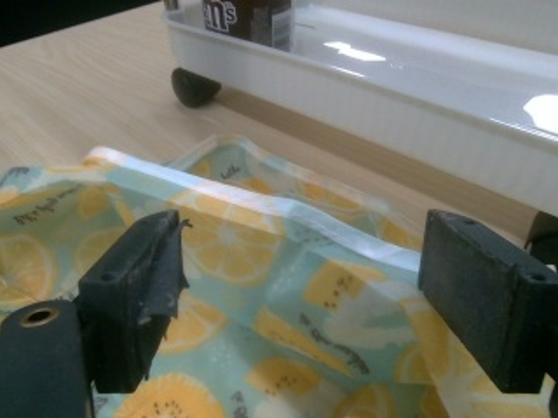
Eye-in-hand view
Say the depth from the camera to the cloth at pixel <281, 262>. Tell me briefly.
About 0.146 m.
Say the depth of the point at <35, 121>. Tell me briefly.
About 0.320 m.
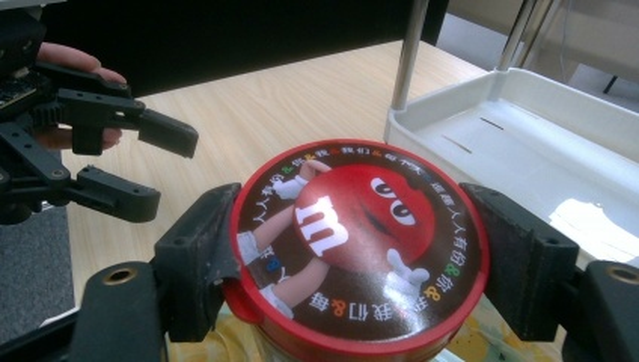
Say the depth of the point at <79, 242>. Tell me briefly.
About 0.269 m.
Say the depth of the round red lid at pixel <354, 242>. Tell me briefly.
About 0.078 m.
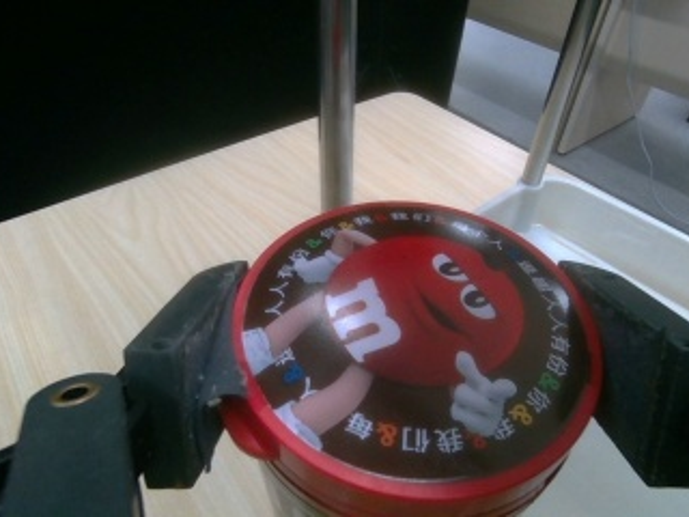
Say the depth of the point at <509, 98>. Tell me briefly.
About 1.977 m.
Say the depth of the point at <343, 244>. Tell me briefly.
About 0.092 m.
